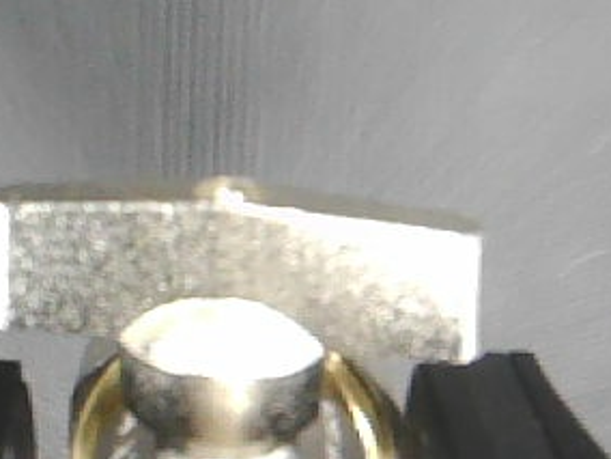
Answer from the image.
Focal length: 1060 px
[request] is the silver valve at (229, 281) more distant from the lens than the point at (300, 175)
[reply] no
[request] Out of the point at (151, 322) and the point at (609, 195), which is closer in?
[reply] The point at (151, 322) is nearer the lens.
[request] What is the distance between the point at (132, 57) and the silver valve at (229, 281), measured point to point? (in cm) A rough figure will do.
[reply] Close to 11cm.
[request] How far is the point at (218, 296) from me, looking through this camera? (in cm) A rough figure will do.
[reply] About 10cm.
